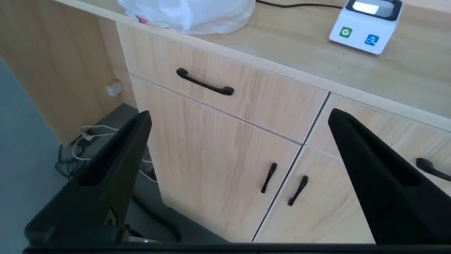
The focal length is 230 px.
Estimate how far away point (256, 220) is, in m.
0.797
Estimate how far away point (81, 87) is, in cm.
130.9
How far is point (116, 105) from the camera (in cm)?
158.4
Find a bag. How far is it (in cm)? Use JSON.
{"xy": [194, 17], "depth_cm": 35.2}
